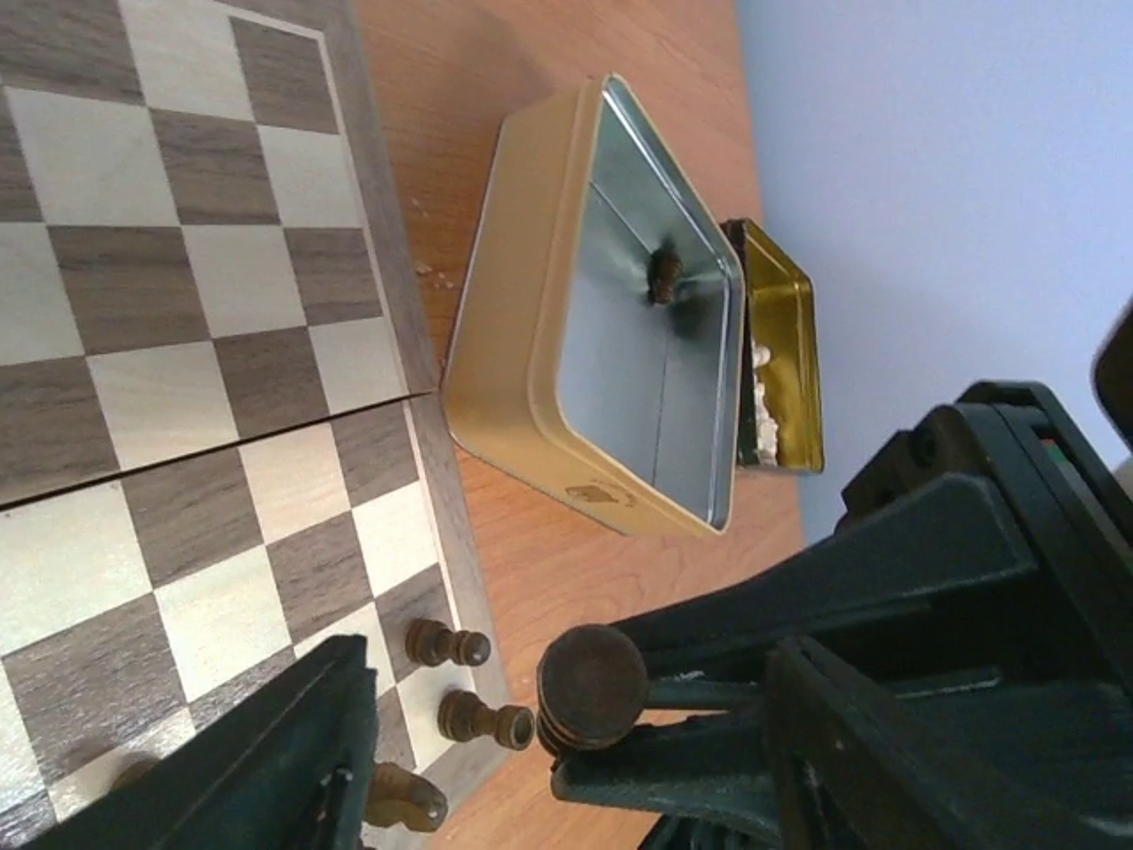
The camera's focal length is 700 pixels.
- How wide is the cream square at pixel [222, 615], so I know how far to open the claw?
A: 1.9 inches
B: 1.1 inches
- B
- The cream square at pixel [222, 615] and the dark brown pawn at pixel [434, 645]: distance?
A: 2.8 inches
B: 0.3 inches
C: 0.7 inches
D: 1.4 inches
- A
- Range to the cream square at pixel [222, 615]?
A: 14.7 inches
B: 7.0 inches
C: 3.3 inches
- B
